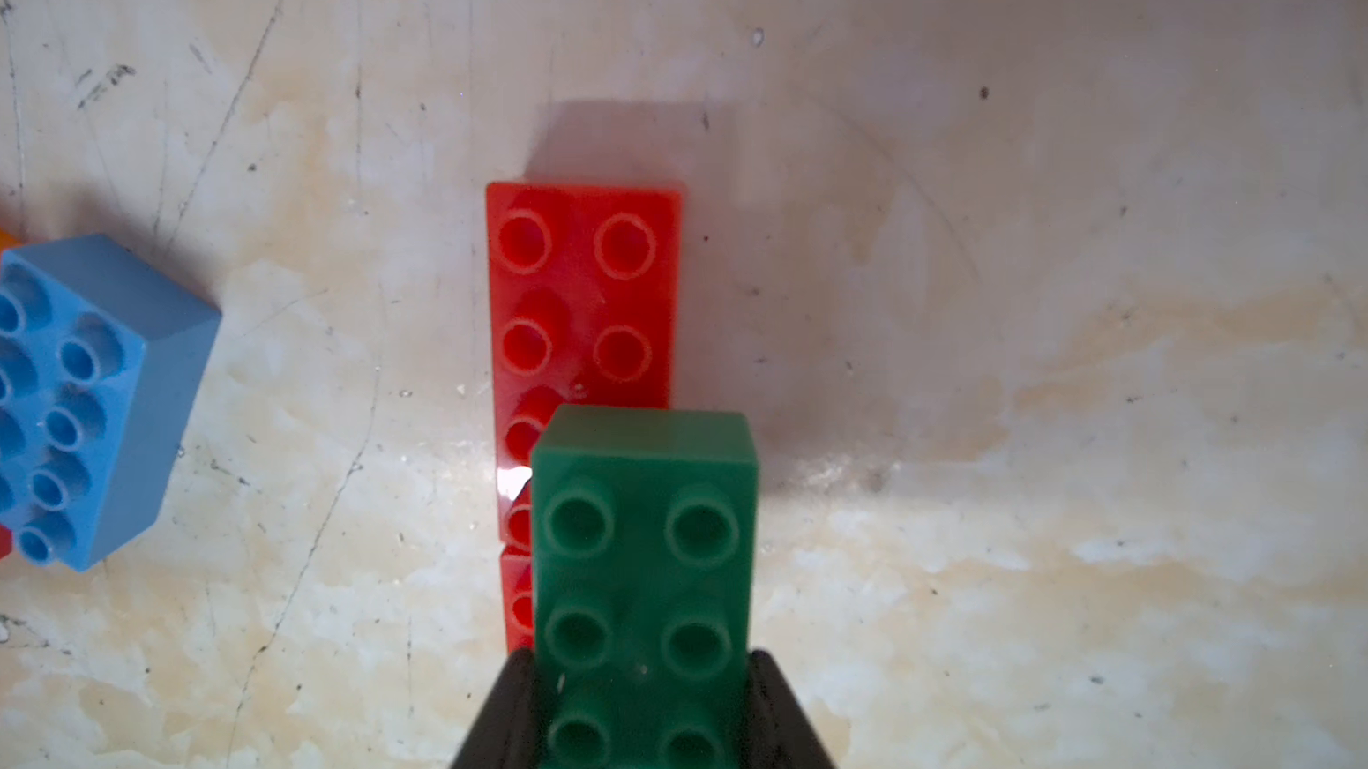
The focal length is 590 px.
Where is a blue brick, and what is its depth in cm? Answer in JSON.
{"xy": [85, 378], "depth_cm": 11.5}
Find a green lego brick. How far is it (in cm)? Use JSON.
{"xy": [643, 478], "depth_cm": 8.1}
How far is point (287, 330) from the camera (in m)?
0.133
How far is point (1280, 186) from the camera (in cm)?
9.9
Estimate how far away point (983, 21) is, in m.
0.099
